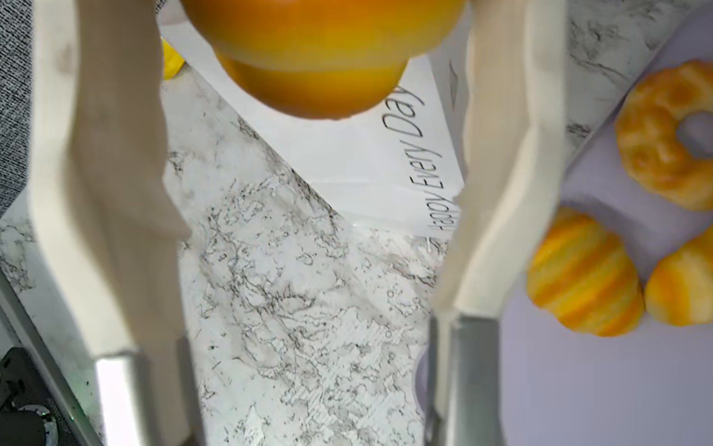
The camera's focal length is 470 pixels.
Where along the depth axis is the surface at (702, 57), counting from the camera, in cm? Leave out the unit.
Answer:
37.2
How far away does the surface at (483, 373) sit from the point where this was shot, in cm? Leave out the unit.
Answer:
6.4
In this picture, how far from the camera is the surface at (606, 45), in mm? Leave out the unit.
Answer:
400
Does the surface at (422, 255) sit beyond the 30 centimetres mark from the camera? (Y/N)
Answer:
Y
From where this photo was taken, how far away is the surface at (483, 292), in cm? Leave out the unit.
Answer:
6.4
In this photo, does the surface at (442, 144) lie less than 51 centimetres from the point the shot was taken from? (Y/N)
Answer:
Y
